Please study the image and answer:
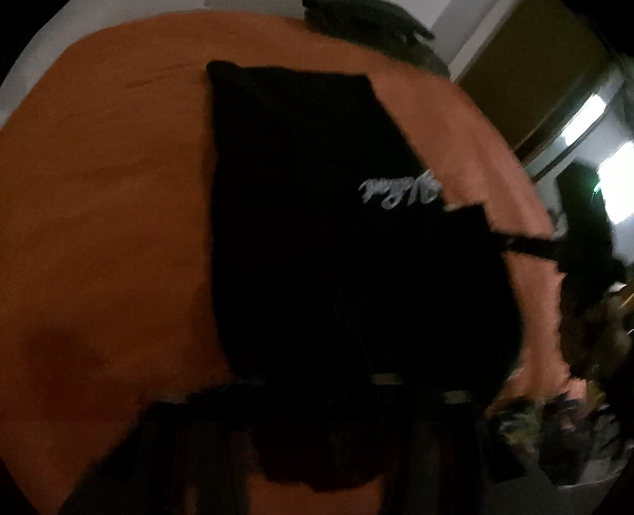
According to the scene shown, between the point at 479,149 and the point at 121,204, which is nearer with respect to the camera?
the point at 121,204

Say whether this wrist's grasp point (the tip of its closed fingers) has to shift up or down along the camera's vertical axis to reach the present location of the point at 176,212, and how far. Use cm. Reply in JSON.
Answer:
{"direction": "up", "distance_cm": 7.6}

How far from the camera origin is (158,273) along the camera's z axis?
5.53 inches

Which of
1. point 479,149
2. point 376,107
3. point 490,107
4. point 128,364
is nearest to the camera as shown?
point 128,364

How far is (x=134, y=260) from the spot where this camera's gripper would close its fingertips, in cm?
13.2

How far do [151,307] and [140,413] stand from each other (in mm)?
72

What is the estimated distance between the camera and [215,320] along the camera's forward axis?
144 millimetres

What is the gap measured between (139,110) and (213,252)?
0.207 m

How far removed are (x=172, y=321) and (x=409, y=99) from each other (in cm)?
51.4

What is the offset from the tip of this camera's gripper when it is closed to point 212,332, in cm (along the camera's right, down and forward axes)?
(-6.5, 0.7, 1.0)

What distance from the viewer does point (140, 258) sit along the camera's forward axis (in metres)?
0.138

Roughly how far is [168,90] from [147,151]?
0.382 feet

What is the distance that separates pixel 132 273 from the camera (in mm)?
133

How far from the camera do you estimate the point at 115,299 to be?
0.400 ft

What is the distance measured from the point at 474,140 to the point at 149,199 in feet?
1.936

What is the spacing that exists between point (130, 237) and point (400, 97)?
1.561 ft

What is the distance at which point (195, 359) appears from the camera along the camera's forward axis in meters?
0.131

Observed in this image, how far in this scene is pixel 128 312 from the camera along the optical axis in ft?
0.404

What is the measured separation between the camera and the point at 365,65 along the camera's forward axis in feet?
1.267

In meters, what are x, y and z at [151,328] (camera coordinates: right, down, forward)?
(-0.105, 0.039, 0.127)

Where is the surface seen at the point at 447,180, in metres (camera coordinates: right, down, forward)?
(0.186, -0.123, 0.293)

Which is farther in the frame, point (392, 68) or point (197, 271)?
point (392, 68)

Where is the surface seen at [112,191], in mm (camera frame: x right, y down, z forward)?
(-169, -63, 143)

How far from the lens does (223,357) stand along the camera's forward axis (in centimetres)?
13.7

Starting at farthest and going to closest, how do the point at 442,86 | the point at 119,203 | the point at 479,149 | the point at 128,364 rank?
the point at 442,86
the point at 479,149
the point at 119,203
the point at 128,364

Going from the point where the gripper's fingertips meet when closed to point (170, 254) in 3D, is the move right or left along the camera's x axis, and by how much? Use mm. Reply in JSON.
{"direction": "left", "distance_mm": 100}

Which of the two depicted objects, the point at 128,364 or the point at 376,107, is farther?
the point at 376,107
